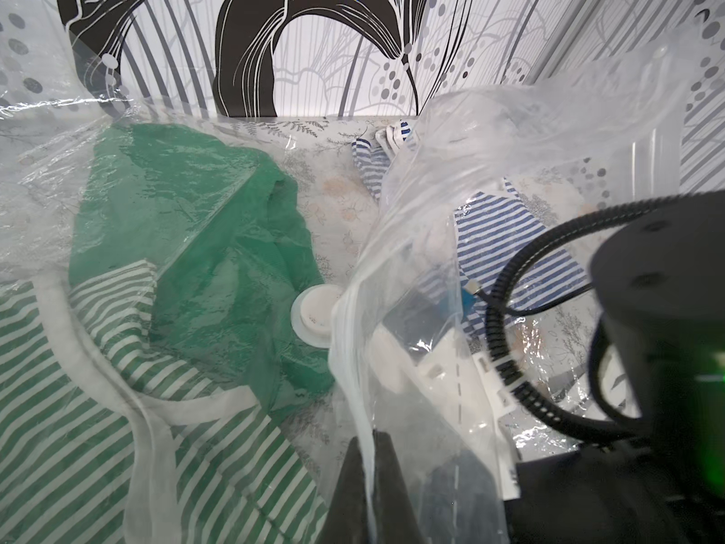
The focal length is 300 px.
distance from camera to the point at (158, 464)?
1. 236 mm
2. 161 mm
2. 161 mm
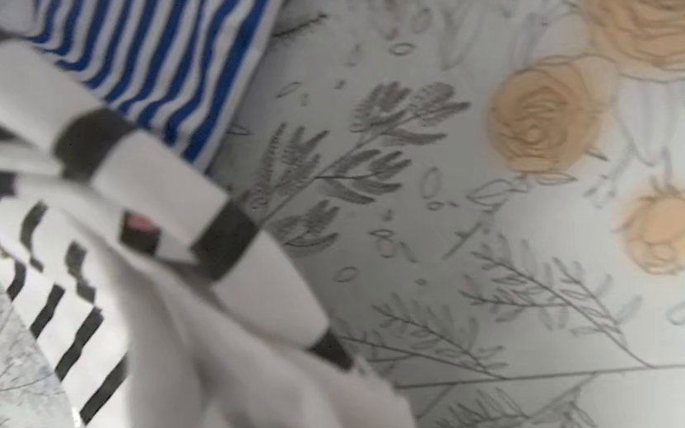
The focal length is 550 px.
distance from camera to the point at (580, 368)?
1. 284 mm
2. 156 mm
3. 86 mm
2. 156 mm
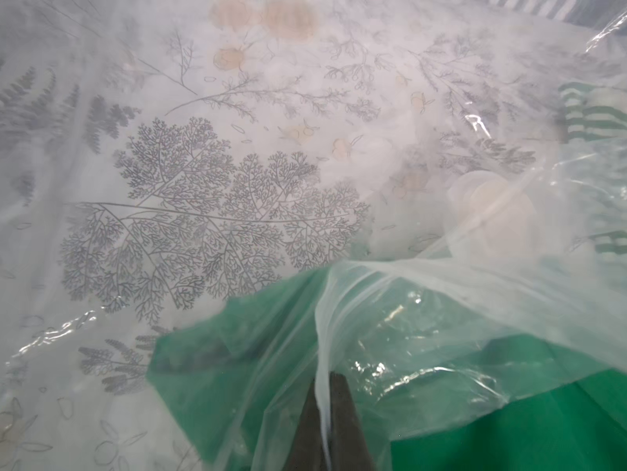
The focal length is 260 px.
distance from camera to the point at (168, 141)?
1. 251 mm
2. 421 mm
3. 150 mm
3. 150 mm
